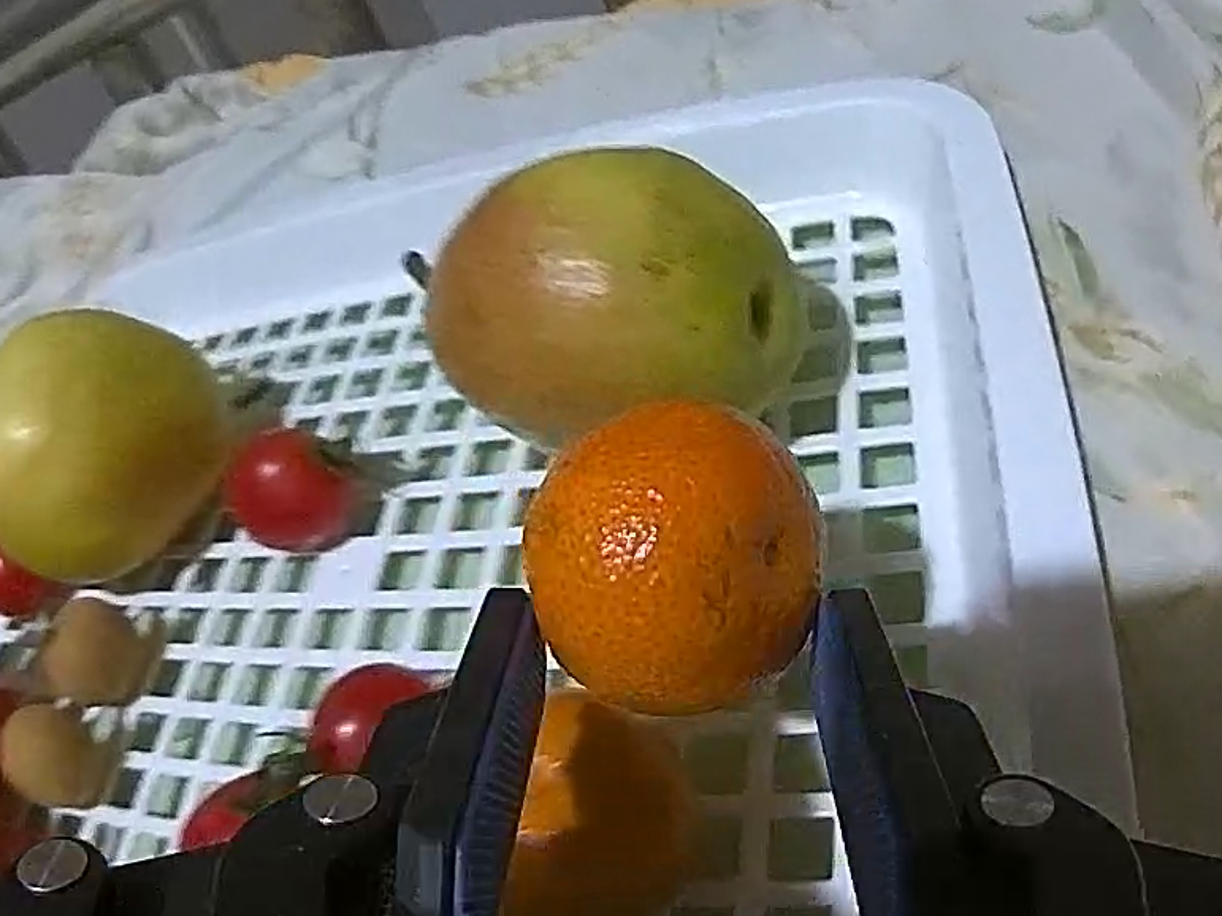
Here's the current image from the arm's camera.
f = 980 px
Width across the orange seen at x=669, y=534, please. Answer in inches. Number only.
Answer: 1.4
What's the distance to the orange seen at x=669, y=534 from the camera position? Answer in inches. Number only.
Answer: 4.1
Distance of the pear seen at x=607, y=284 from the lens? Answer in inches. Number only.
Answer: 6.7
